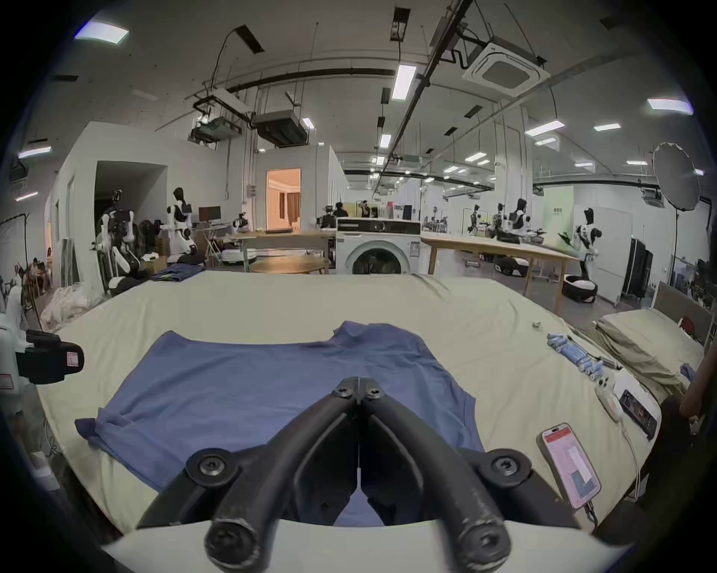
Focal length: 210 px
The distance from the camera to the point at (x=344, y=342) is 0.423 m.
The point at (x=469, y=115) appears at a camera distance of 5.441 m.
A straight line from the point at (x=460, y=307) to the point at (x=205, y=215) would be 5.702 m long.
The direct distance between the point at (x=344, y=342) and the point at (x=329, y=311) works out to 0.216 m.
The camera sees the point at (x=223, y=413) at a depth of 0.247 m.
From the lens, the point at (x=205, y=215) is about 4.173 m away.
